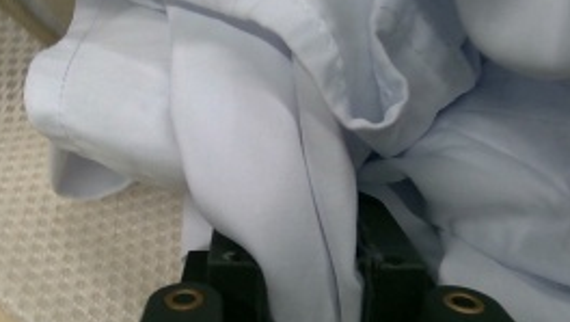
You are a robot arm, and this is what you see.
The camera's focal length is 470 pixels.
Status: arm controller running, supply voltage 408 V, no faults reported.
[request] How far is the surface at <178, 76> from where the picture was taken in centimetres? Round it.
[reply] Around 9 cm.
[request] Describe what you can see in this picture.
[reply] A pale, bluish-white piece of cloth with stitched seams lies in folds across most of the view. Two black gripper jaws with brass-coloured rings are at the bottom, with part of the cloth between them. A beige textured surface shows on the left.
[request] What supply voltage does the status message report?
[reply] The reported supply voltage is 408 V.
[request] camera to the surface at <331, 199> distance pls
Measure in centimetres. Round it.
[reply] 8 cm, roughly.
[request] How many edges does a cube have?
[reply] Twelve edges
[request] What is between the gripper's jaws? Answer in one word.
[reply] Fabric
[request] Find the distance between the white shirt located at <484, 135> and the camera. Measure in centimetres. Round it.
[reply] I'd estimate 10 cm.
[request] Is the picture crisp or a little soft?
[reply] The picture is a little soft, with fine detail slightly blurred.
